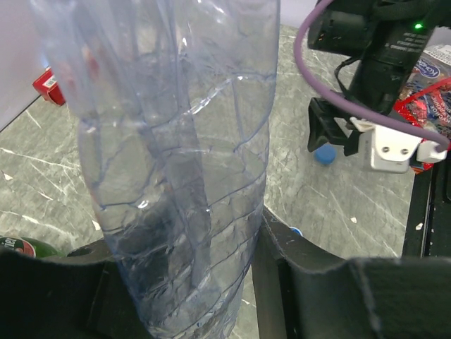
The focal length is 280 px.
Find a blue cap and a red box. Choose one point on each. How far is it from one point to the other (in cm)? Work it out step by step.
Blue cap: pixel (326, 153), depth ≈ 46.0 cm
Red box: pixel (46, 85), depth ≈ 51.7 cm
Difference in the image plane ≈ 52.5 cm
Depth difference = 51.7 - 46.0 = 5.7 cm
Distance = √(difference in the image plane² + depth difference²) = √(52.5² + 5.7²) = 52.8 cm
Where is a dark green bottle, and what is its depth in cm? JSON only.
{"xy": [32, 247], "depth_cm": 29.9}
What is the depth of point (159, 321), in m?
0.09
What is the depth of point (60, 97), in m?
0.54
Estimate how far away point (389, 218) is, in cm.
41.2
